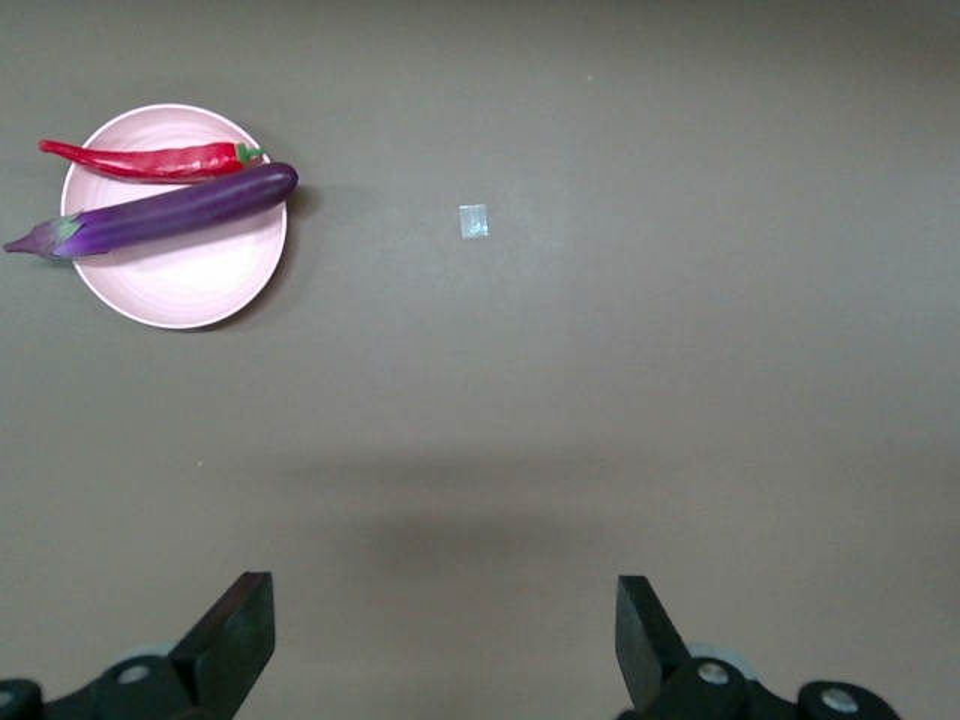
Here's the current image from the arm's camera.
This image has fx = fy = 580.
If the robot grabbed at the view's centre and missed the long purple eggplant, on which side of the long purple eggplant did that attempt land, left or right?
right

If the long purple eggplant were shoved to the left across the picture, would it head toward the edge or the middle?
the edge

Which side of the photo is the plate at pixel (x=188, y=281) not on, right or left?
right

